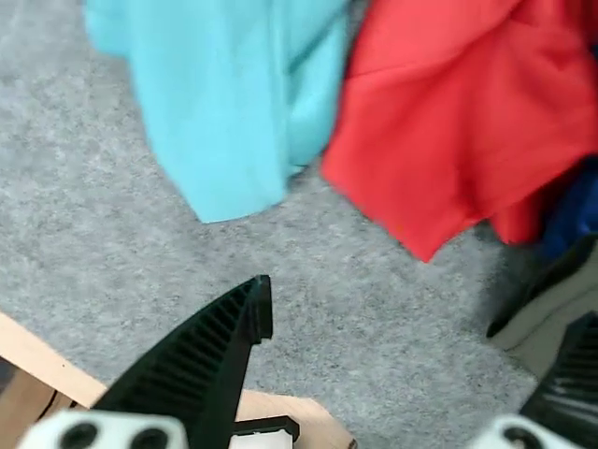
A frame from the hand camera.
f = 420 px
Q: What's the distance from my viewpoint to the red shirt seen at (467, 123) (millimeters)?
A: Approx. 173 millimeters.
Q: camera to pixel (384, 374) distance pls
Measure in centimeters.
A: Approx. 25.6 centimeters.
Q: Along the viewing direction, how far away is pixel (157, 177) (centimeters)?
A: Approx. 19.1 centimeters.
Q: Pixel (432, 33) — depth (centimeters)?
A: Approx. 14.6 centimeters.
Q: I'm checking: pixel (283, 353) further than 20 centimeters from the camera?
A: Yep.
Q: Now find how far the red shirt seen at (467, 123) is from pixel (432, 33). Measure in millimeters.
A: Approx. 44 millimeters.
